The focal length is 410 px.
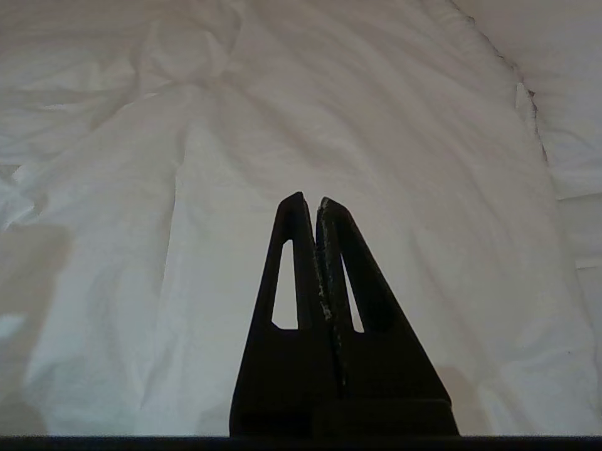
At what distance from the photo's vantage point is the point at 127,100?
0.594 meters

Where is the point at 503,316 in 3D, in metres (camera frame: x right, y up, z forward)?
(0.155, -0.069, 0.313)

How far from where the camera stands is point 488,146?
15.01 inches

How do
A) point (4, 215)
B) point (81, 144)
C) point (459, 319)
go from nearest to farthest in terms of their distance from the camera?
point (459, 319) → point (4, 215) → point (81, 144)

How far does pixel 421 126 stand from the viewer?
39.1 centimetres

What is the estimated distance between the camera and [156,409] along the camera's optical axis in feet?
1.048

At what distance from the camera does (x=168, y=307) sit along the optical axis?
34.6 cm

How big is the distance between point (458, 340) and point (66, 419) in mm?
328

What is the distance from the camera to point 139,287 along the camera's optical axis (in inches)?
13.80

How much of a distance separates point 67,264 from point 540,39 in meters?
0.564

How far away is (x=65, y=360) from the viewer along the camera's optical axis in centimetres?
33.4

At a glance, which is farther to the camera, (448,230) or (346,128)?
(346,128)

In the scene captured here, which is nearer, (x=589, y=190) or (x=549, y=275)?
(x=549, y=275)

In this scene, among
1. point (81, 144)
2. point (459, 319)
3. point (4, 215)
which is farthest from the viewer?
point (81, 144)

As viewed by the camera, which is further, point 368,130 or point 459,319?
point 368,130

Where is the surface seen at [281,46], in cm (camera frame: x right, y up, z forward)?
(-2.7, 25.1, 56.5)

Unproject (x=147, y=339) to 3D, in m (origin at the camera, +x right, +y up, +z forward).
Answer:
(-0.130, -0.097, 0.338)

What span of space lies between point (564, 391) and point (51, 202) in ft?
1.501

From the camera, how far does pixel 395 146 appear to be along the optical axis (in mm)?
369

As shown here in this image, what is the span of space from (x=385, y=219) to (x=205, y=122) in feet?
0.688

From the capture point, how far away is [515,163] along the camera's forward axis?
1.236 feet

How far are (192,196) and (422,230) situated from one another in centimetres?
20.1

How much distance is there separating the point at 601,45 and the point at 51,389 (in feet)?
1.953
